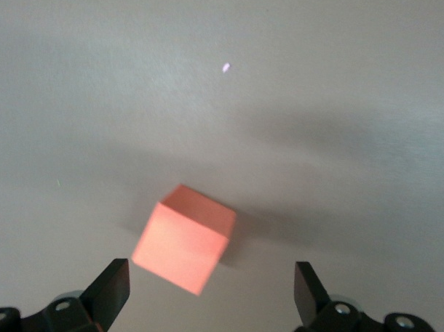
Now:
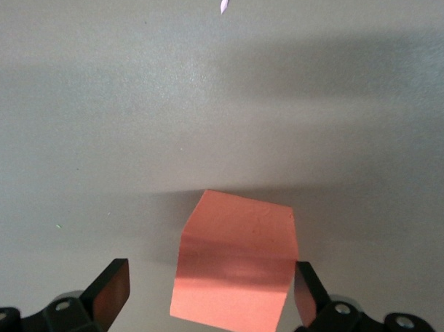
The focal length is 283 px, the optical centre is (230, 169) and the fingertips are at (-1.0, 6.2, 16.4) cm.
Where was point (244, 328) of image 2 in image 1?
[181, 282]
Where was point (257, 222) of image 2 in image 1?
[209, 214]
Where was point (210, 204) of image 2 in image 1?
[181, 193]
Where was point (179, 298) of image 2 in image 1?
[142, 250]
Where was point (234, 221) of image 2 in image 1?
[194, 208]
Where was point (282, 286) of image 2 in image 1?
[214, 257]
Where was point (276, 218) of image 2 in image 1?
[223, 215]
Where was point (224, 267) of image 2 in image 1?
[179, 235]
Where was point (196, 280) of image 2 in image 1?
[158, 240]
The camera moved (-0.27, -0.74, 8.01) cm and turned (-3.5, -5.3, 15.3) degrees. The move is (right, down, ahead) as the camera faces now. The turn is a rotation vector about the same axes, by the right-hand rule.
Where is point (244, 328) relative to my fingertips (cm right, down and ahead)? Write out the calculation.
Match in image 1: (181, 282)
Lens distortion: small
Corrected for the turn = (181, 282) rotated by (3.5, 5.3, -15.3) degrees = (236, 267)
Shift in y = 267 - 328 = -61 px
Pixels from centre = 267 - 169 = 98 px
Depth = (focal length * move down - pixels from centre * move ahead) / shift = (283 * (-0.74) - 98 * 8.01) / (-61) = (-209.42 - 784.98) / (-61) = -994.4 / (-61) = 16.3 cm
Right of the camera = (x - centre x) * depth / focal length = (244 - 230) * 16.3 / 283 = 0.8 cm
Down from the camera = (y - centre y) * depth / focal length = (328 - 169) * 16.3 / 283 = 9.2 cm
From the fingertips = (right, down, depth) - fingertips = (0.8, 9.2, 16.3) - (-1.0, 6.2, 16.4) = (1.8, 3.0, -0.1) cm
Between the fingers? no
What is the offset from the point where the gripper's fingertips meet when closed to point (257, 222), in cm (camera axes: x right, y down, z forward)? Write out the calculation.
Match in image 1: (209, 214)
Lens distortion: small
Corrected for the turn = (209, 214) rotated by (3.5, 5.3, -15.3) degrees = (245, 197)
Shift in y = 197 - 222 = -25 px
Pixels from centre = 197 - 169 = 28 px
Depth = (focal length * move down - pixels from centre * move ahead) / shift = (283 * (-0.74) - 28 * 8.01) / (-25) = (-209.42 - 224.28) / (-25) = -433.7 / (-25) = 17.3 cm
Right of the camera = (x - centre x) * depth / focal length = (257 - 230) * 17.3 / 283 = 1.7 cm
Down from the camera = (y - centre y) * depth / focal length = (222 - 169) * 17.3 / 283 = 3.2 cm
From the fingertips = (right, down, depth) - fingertips = (1.7, 3.2, 17.3) - (-1.0, 6.2, 16.4) = (2.7, -3.0, 0.9) cm
Between the fingers? no
